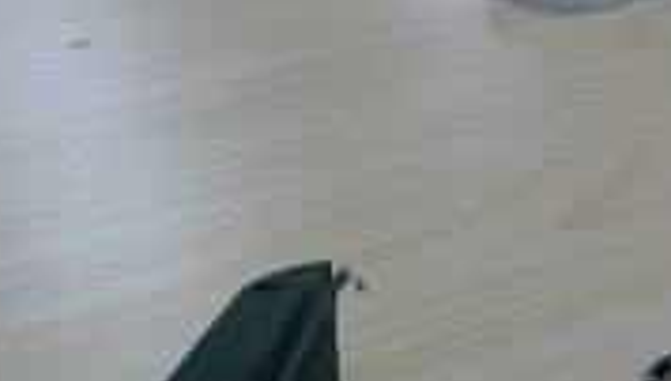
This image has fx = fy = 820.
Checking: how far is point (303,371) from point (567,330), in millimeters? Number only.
96
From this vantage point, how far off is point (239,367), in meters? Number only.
0.077
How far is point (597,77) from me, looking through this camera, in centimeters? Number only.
26.1
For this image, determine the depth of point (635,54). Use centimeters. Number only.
27.3
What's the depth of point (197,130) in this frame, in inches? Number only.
9.3
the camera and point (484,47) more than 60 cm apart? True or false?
False
